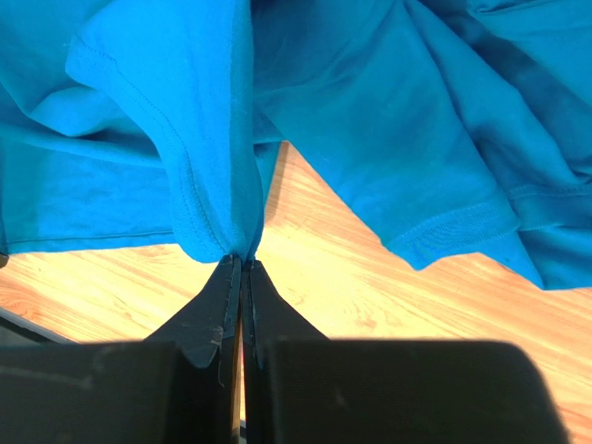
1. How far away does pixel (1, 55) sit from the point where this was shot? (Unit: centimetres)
23.6
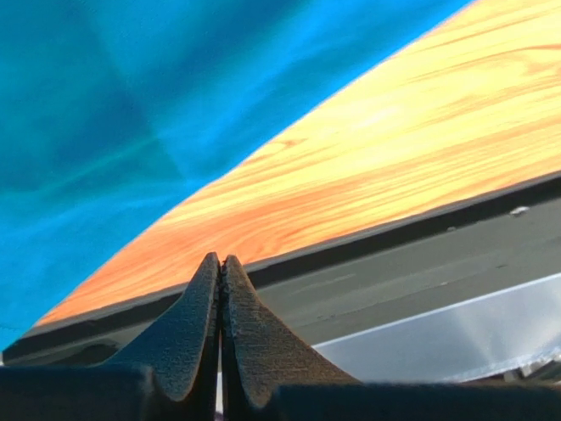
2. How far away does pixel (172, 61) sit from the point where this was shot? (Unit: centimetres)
12.5
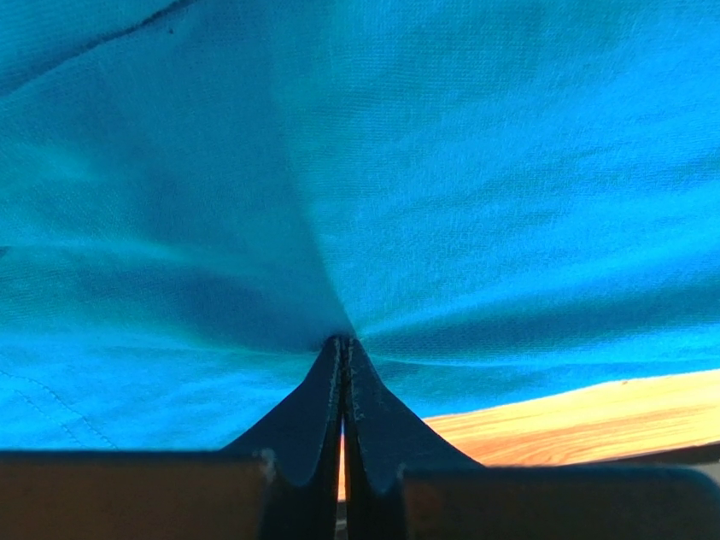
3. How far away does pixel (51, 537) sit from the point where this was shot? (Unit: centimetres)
2.9
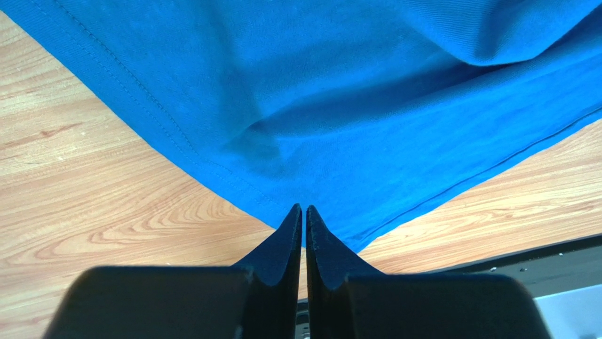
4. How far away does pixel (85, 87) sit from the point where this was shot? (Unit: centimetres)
13.0
